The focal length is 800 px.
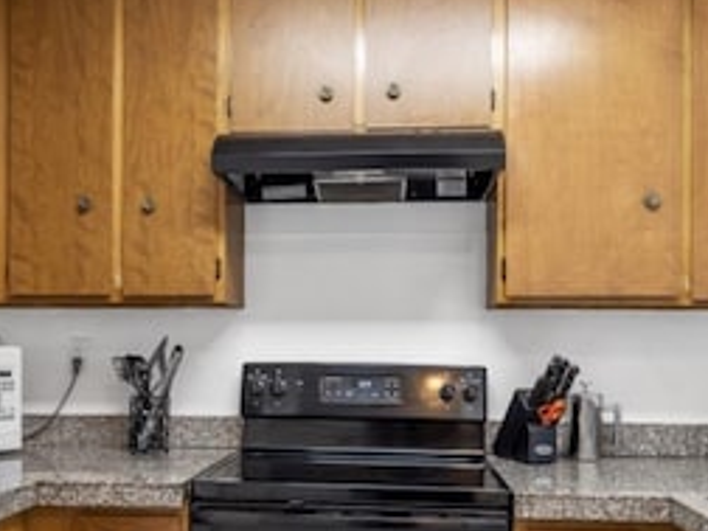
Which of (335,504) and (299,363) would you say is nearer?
(335,504)

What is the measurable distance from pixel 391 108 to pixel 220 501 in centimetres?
114

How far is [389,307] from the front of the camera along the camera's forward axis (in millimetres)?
2478

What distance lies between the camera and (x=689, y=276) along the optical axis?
217 cm

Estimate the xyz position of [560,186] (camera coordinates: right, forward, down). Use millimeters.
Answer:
(553, 2203, -198)

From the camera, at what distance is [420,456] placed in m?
2.31

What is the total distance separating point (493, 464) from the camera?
2186mm

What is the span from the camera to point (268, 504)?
1.83 m

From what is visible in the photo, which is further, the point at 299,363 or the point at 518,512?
the point at 299,363

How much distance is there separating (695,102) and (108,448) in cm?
197

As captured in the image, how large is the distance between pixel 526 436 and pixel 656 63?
1056 millimetres

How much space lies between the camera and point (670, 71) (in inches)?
87.7

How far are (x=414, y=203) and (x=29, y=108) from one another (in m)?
1.14

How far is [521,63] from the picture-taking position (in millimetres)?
2255

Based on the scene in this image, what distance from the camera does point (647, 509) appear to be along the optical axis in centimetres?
175

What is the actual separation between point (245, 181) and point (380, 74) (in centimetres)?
47

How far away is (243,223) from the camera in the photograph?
2515 millimetres

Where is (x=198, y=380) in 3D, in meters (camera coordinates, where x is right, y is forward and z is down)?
(-0.49, 2.49, 0.37)

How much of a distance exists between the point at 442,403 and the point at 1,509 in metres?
1.24

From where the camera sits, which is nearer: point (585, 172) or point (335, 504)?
point (335, 504)

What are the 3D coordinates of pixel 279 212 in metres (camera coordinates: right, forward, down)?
(-0.23, 2.54, -0.15)
